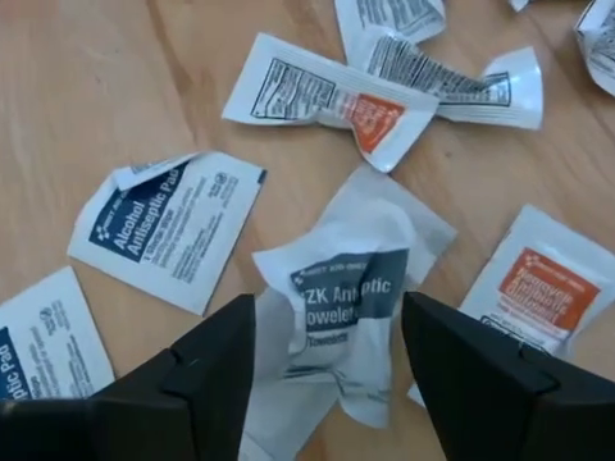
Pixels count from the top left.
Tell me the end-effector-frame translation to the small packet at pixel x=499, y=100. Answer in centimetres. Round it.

Measured from the fingertips in the gripper frame, the small packet at pixel x=499, y=100 lies 5 cm to the right, 5 cm up and 3 cm forward.

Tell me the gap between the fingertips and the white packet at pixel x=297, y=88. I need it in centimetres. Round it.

It measures 7 cm.

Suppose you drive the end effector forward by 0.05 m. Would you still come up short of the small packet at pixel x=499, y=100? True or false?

False

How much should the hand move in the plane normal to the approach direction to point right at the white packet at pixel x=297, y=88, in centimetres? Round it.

Move the gripper 1 cm to the left and 5 cm up.

